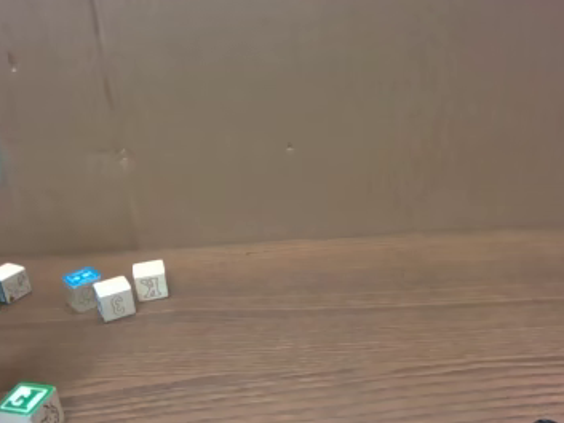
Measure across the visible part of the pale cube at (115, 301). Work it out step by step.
Actual size ≈ 3.6 cm
Edges: (109, 279), (120, 316)
Size in pixels = √((120 - 109)² + (316 - 279)²) = 39 px
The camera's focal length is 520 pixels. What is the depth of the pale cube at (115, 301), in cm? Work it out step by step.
Distance = focal length × actual size / size in pixels = 520 × 3.6 / 39 = 48.0 cm
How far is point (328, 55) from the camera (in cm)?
54.3
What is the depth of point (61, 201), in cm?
61.7
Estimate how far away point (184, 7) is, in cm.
52.4
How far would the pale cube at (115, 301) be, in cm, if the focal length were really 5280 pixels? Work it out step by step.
Distance = focal length × actual size / size in pixels = 5280 × 3.6 / 39 = 487.4 cm
